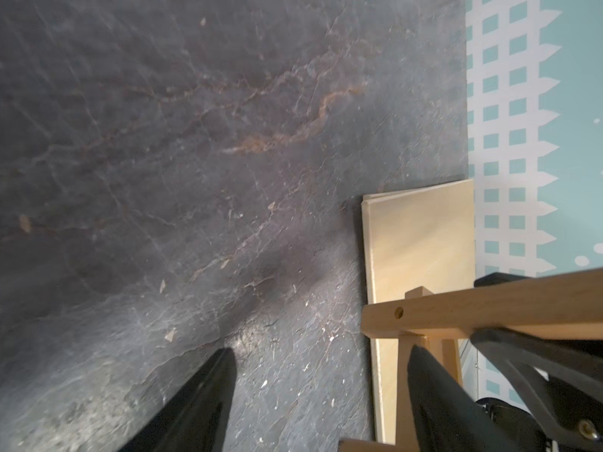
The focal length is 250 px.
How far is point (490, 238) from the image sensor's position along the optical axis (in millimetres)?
578

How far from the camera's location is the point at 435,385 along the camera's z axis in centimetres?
7.3

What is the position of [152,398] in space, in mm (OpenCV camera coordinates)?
(-70, 76, 127)

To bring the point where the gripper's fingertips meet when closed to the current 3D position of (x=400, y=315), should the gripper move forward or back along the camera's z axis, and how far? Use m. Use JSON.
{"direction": "forward", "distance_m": 0.049}

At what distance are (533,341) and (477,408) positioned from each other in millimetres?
53

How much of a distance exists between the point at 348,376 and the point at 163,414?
0.207m

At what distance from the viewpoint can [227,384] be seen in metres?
0.093

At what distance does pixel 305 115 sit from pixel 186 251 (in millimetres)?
122

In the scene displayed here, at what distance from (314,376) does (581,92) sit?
67.5 cm

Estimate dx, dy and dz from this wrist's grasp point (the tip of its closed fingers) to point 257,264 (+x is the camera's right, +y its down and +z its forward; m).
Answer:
(-0.034, -0.025, 0.068)

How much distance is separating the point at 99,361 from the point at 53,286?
0.034 metres

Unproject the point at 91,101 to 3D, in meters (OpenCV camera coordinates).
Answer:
(-0.084, -0.047, 0.107)

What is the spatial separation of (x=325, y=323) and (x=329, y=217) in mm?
84

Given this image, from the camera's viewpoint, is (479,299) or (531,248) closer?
(479,299)

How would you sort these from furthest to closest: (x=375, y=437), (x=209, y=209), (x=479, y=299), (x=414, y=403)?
(x=375, y=437) → (x=209, y=209) → (x=479, y=299) → (x=414, y=403)

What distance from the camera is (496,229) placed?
56.6 cm

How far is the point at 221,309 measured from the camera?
149 millimetres

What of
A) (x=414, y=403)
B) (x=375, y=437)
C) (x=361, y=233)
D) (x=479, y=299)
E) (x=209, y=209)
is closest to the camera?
(x=414, y=403)

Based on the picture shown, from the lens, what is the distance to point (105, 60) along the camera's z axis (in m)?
0.109

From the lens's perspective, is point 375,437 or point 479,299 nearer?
point 479,299

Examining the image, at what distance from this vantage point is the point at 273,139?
0.553ft

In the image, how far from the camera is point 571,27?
434mm

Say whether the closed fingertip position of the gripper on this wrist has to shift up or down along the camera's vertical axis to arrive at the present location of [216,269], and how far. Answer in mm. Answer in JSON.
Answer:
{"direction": "up", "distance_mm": 25}

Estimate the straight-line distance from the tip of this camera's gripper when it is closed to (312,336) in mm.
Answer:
112

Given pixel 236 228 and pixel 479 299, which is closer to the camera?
pixel 479 299

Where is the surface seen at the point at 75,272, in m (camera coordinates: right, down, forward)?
(-0.088, 0.017, 0.106)

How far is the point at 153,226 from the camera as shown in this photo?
0.406 ft
